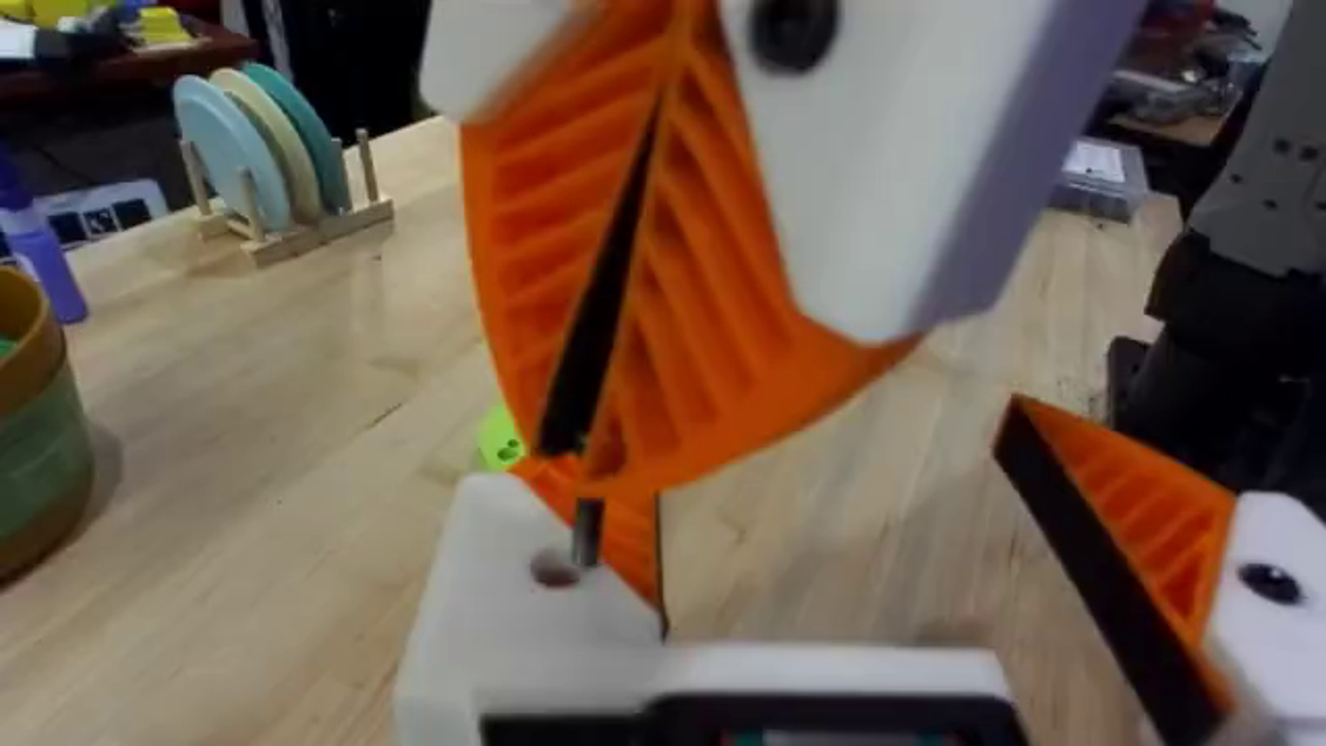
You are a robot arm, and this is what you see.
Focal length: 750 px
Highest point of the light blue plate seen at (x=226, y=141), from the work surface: 4.3 inches.
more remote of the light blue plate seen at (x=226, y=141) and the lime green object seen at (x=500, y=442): The light blue plate.
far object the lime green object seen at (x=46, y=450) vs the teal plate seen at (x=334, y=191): The teal plate.
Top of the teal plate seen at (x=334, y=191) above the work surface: 4.7 inches.
